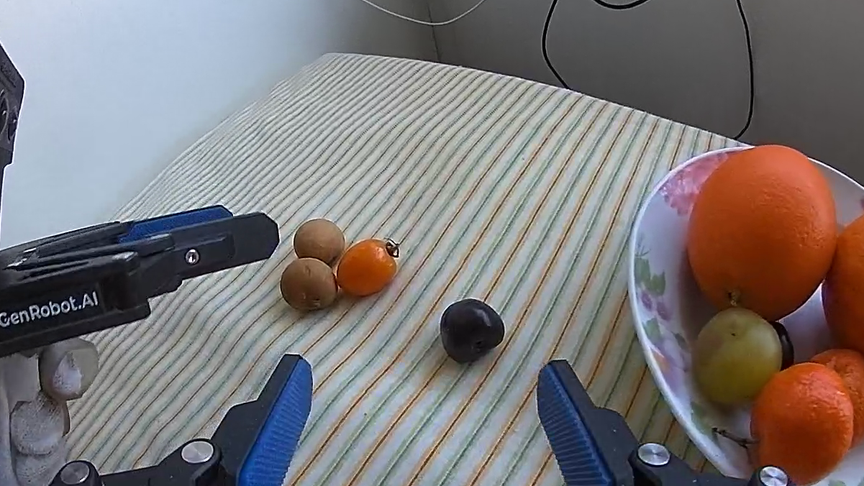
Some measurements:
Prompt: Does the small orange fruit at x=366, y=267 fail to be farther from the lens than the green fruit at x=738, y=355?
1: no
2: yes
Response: 1

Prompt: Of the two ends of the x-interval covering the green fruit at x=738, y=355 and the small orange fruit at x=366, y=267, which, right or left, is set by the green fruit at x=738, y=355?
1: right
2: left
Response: 1

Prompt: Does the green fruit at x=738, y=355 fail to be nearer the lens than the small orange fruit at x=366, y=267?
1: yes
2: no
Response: 2

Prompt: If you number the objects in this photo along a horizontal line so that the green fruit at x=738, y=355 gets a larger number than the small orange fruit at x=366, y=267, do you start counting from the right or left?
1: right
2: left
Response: 2

